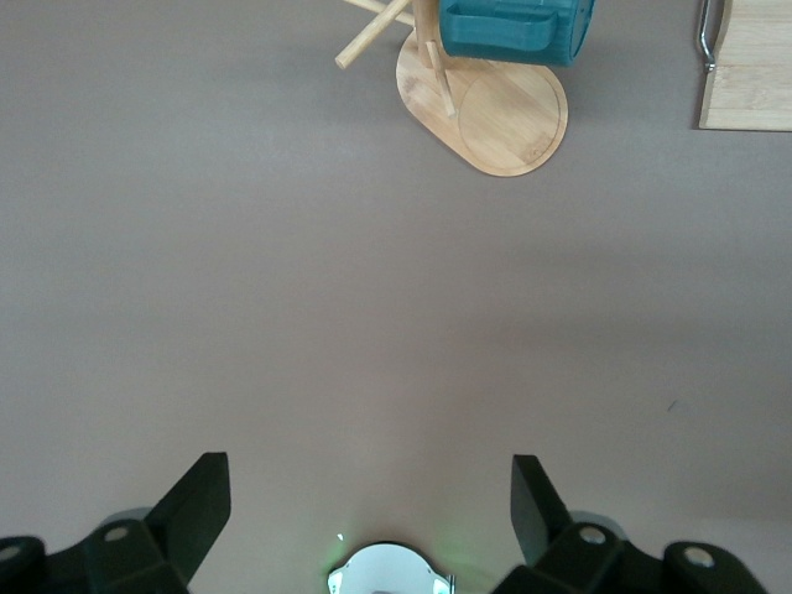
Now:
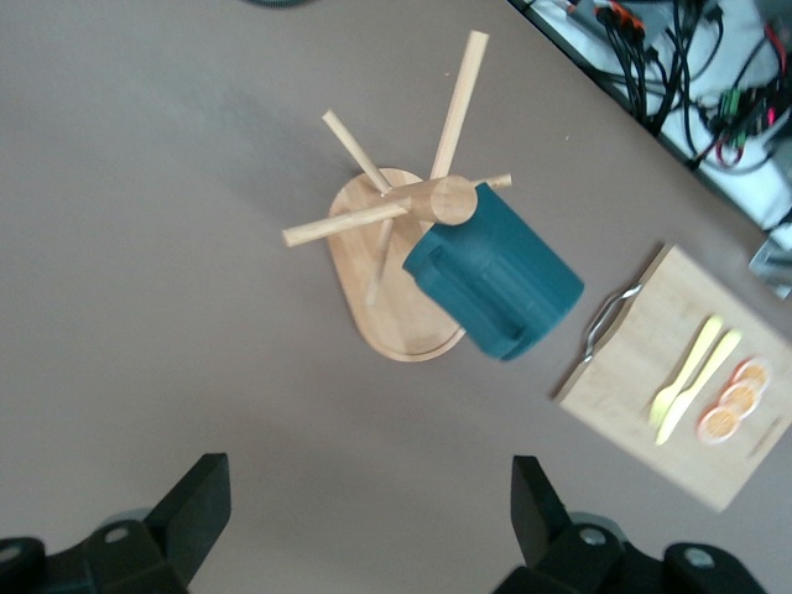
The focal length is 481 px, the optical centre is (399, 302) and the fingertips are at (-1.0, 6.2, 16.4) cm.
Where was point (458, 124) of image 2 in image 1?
out of view
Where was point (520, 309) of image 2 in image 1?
[543, 2]
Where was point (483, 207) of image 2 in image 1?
out of view
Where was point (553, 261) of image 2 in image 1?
out of view
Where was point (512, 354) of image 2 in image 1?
[554, 41]
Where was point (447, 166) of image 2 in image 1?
out of view
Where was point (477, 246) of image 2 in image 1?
out of view
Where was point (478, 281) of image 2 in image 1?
[497, 6]
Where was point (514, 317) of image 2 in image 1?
[541, 11]
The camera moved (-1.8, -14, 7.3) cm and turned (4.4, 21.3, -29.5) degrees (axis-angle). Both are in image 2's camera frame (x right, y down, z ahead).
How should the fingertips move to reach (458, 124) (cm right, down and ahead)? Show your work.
Match in image 1: out of view, so can't triangulate
Depth by eye: about 26.1 cm
Right of the camera = (x - centre x) * depth / focal length = (458 - 399) * 26.1 / 481 = 3.2 cm
Down from the camera = (y - centre y) * depth / focal length = (124 - 302) * 26.1 / 481 = -9.7 cm
Offset = (right, down, depth) - fingertips = (3.2, -9.7, 26.1) - (-1.0, 6.2, 16.4) = (4.2, -15.9, 9.7) cm
If I closed now, would that point be between the fingertips? no
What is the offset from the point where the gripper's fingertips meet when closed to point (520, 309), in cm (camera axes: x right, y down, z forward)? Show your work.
Match in image 1: (543, 2)
Lens distortion: small
Without the rotation = (543, 2) rotated by (-4.4, -21.3, 29.5) degrees = (470, 126)
Shift in y = 126 - 309 = -183 px
Pixels from centre = 126 - 302 = -176 px
Depth = (focal length * move down - pixels from centre * move ahead) / shift = (481 * (-14) - (-176) * 7.3) / (-183) = (-6734 - (-1284.8)) / (-183) = -5449.2 / (-183) = 29.8 cm
Right of the camera = (x - centre x) * depth / focal length = (520 - 399) * 29.8 / 481 = 7.5 cm
Down from the camera = (y - centre y) * depth / focal length = (309 - 302) * 29.8 / 481 = 0.4 cm
Offset = (right, down, depth) - fingertips = (7.5, 0.4, 29.8) - (-1.0, 6.2, 16.4) = (8.5, -5.8, 13.4) cm
If I closed now, would that point be between the fingertips? no
